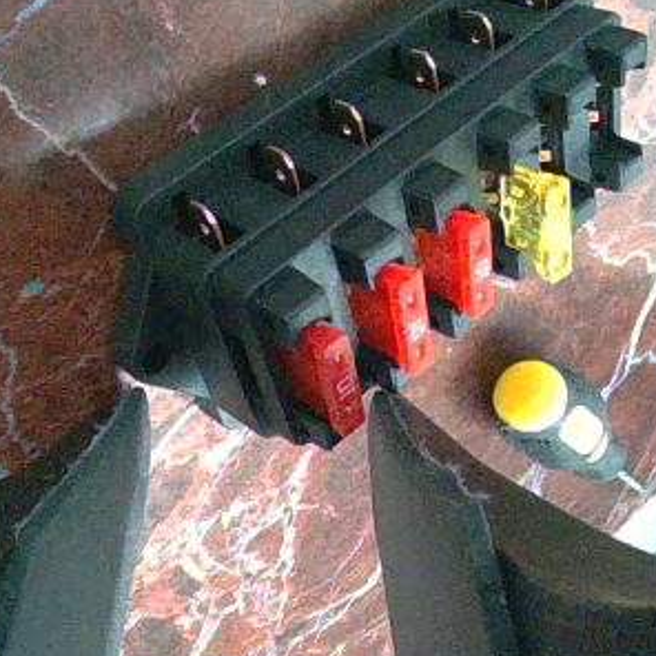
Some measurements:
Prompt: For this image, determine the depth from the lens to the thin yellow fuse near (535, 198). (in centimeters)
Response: 13.8 centimeters

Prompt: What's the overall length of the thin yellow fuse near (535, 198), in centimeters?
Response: 1.6 centimeters

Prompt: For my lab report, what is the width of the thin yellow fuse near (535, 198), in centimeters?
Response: 1.0 centimeters

